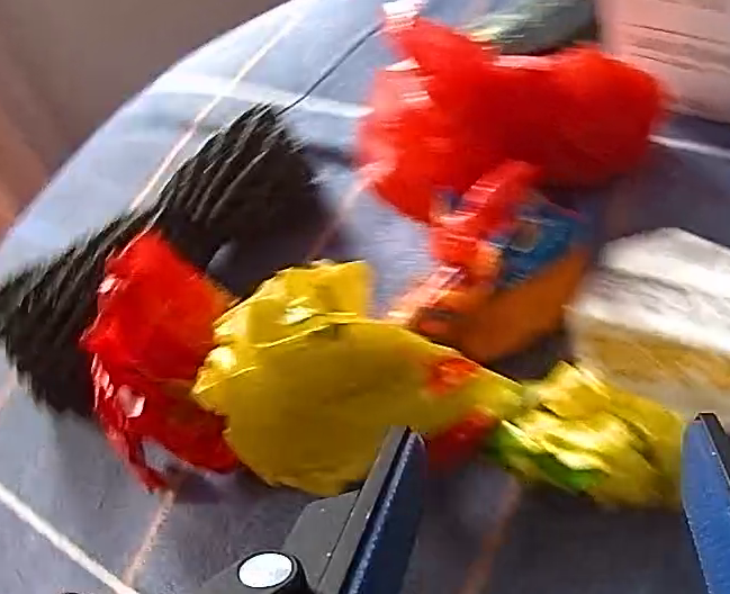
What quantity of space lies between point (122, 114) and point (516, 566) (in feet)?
0.918

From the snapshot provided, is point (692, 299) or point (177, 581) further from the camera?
point (177, 581)

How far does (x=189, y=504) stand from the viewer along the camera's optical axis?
186mm

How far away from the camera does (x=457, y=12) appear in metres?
0.278

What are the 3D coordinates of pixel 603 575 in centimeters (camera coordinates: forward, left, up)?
(13.5, -4.8, -6.1)

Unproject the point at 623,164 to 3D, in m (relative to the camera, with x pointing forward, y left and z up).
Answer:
(0.187, -0.074, 0.038)

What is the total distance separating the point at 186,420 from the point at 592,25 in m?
0.191

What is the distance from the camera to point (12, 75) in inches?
40.12

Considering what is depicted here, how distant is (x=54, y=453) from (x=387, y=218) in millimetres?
137

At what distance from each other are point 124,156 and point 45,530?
0.165 m

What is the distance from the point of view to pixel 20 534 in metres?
0.197

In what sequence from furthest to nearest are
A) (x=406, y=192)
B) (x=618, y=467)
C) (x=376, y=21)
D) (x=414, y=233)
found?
(x=376, y=21) > (x=414, y=233) > (x=406, y=192) > (x=618, y=467)

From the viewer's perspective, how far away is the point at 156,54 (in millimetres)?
1304

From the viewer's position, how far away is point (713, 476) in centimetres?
9.4

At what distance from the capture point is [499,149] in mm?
179

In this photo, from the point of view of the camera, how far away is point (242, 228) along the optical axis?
22.4 centimetres

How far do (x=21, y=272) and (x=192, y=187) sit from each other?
0.218 ft

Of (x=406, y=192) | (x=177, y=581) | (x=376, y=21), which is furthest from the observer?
(x=376, y=21)

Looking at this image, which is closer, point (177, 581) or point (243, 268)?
point (177, 581)

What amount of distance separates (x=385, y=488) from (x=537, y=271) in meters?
0.081

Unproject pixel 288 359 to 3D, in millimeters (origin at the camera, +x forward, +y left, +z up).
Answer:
(138, 16, -12)

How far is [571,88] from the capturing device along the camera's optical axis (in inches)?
6.97

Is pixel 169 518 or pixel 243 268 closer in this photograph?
pixel 169 518
